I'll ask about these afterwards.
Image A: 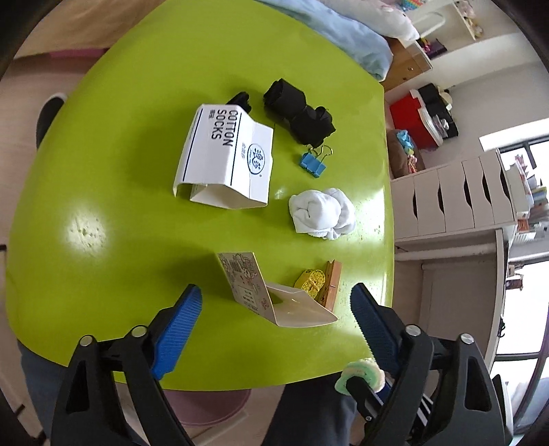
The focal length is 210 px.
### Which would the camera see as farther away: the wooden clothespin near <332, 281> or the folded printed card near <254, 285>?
wooden clothespin

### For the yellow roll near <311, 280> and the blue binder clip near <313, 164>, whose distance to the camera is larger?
blue binder clip

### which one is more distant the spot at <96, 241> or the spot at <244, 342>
spot at <244, 342>

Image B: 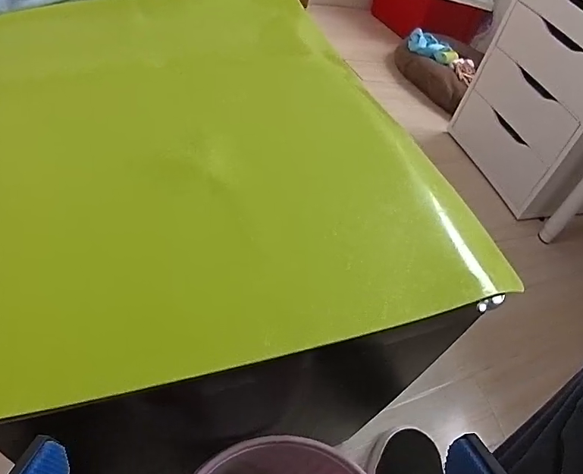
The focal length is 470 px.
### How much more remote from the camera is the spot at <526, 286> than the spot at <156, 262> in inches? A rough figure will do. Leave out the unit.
26

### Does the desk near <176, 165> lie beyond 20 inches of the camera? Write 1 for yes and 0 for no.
0

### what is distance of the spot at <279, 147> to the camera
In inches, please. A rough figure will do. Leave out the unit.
16

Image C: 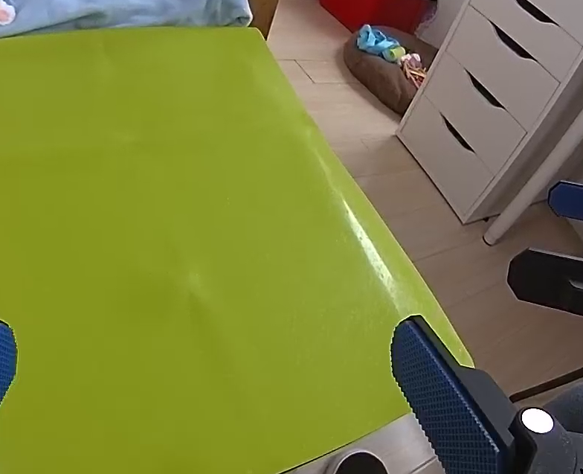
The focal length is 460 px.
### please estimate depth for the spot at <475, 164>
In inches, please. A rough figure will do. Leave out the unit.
44

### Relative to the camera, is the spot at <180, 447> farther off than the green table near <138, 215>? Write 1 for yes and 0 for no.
0

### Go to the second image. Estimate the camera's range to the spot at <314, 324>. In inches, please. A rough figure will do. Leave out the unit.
12

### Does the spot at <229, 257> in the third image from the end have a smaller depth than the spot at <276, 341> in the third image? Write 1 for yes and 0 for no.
1

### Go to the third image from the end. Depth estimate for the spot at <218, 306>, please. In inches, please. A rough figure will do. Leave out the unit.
6

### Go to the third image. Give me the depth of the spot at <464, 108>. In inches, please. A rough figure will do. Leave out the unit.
44

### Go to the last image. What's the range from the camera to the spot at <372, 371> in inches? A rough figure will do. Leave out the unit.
15

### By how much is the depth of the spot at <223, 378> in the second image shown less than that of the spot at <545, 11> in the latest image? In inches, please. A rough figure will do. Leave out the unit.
22

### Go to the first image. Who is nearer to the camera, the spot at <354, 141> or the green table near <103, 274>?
green table near <103, 274>

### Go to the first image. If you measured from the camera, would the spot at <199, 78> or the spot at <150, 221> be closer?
spot at <150, 221>

